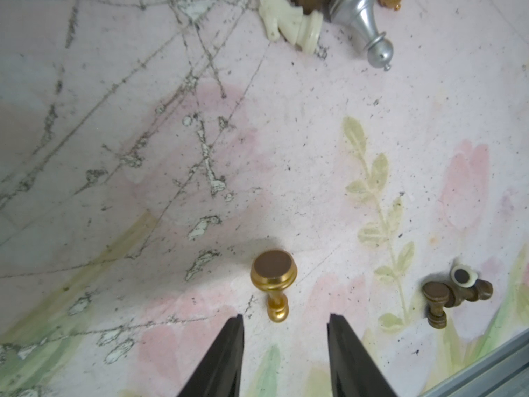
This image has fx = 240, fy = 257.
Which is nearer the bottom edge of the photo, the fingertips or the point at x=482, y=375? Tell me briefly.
The point at x=482, y=375 is nearer the bottom of the photo than the fingertips.
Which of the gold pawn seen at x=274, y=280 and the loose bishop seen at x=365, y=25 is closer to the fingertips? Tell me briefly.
It's the gold pawn.
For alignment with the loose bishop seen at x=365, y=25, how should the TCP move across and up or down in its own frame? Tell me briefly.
It's 4.0 cm right and 10.7 cm up.
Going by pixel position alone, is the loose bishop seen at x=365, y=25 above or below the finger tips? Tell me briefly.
In the picture, the loose bishop seen at x=365, y=25 is above the finger tips.
